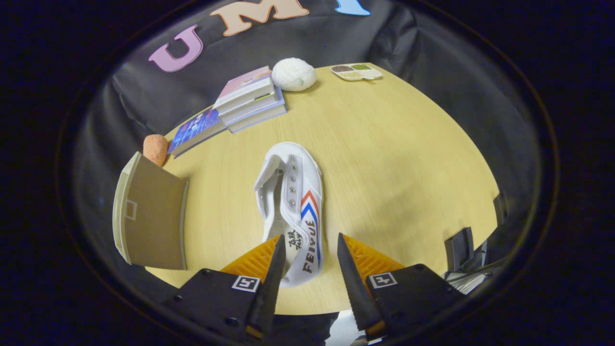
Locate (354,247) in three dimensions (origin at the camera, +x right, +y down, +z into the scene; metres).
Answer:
(0.036, 0.066, 0.117)

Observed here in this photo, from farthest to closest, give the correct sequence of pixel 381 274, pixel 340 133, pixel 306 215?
pixel 340 133
pixel 306 215
pixel 381 274

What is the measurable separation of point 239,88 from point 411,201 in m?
0.512

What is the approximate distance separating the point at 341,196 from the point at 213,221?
0.263 meters

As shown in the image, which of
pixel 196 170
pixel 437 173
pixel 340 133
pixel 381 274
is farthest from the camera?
pixel 196 170

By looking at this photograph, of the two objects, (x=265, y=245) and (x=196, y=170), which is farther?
(x=196, y=170)

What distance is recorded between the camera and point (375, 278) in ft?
0.214

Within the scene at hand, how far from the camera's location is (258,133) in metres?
0.356

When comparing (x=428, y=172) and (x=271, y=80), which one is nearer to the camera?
(x=428, y=172)

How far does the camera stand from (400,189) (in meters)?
0.230

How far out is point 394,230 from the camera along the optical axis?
0.674 feet

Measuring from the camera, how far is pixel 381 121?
0.984 ft

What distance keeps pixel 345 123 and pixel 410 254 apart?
31.5 cm

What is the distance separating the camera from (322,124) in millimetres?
328

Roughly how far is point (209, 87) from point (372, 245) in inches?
36.06

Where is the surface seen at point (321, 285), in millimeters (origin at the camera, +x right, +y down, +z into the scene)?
(14, 187, 190)

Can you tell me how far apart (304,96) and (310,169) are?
307 millimetres

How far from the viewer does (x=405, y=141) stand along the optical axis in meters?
0.266

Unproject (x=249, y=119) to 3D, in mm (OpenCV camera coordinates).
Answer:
(-164, -180, 362)

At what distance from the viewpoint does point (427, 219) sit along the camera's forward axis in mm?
198

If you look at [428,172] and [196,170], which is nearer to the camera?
[428,172]

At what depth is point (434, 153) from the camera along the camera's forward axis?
0.792 ft

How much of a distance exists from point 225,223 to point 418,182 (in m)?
0.368
